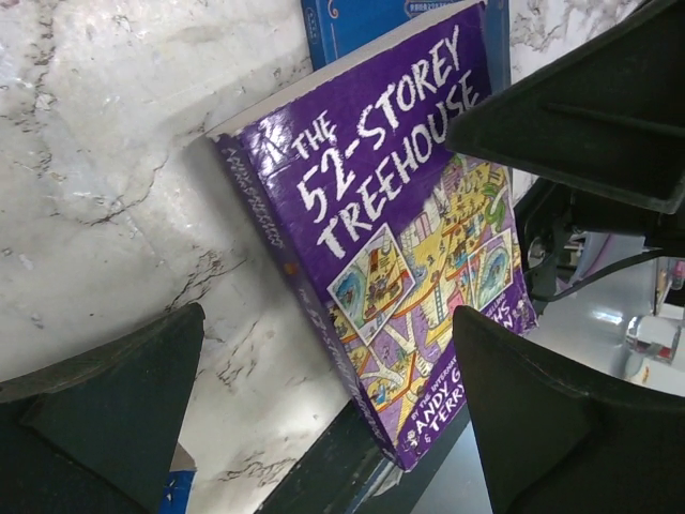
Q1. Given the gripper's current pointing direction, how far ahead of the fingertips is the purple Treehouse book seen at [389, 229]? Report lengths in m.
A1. ~0.04 m.

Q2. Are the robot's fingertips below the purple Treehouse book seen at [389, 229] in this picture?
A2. Yes.

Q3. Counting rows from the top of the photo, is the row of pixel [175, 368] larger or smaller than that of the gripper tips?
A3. Larger.

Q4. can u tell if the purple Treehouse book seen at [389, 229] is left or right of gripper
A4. Right.

